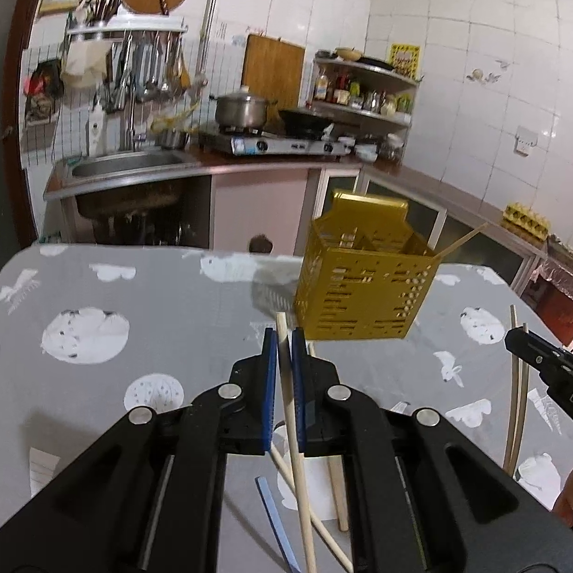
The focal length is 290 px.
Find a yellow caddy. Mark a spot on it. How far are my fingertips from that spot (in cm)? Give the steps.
Where the fingertips would meet: at (282, 341), depth ≈ 13.1 cm
Yellow caddy: at (365, 280), depth ≈ 30.7 cm
Forward = object depth - fingertip depth = 30.7 - 13.1 = 17.6 cm
Right of the fingertips ≈ 9.1 cm
Down from the fingertips ≈ -2.0 cm
Straight-line distance = √(forward² + right² + down²) = √(17.6² + 9.1² + (-2.0)²) = 19.9 cm
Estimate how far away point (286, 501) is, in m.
0.176
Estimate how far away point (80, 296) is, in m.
0.323
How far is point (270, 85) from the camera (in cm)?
149.5
